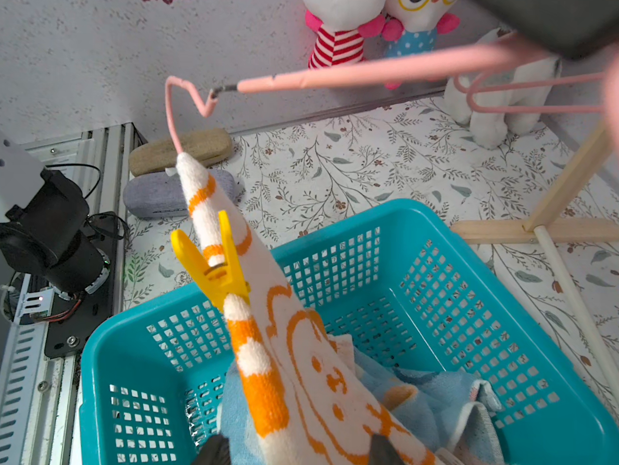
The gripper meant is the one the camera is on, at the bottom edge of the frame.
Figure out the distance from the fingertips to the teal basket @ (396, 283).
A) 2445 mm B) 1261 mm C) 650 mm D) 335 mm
D

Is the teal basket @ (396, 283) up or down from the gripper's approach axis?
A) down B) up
A

